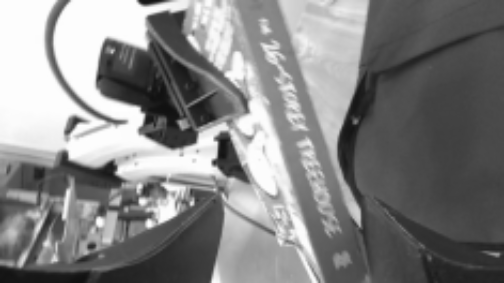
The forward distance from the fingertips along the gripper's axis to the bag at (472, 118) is 3.7 inches.
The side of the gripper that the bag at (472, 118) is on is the right.
